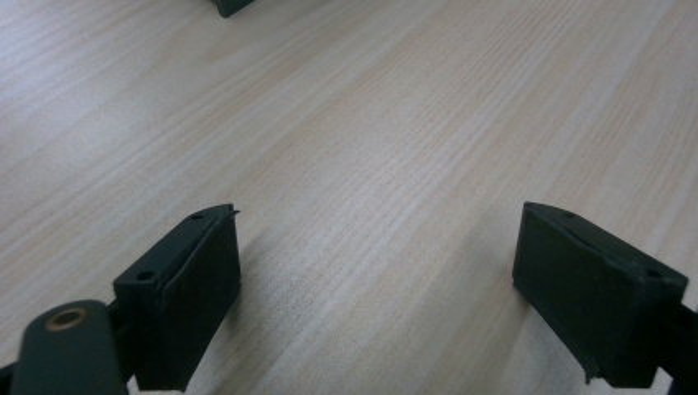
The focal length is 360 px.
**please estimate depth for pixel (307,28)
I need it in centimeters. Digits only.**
15.9

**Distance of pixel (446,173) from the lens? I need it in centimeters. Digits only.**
12.3

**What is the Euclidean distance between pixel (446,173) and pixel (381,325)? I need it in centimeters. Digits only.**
5.6

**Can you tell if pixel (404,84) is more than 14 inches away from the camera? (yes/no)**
no

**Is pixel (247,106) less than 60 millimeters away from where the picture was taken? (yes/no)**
no

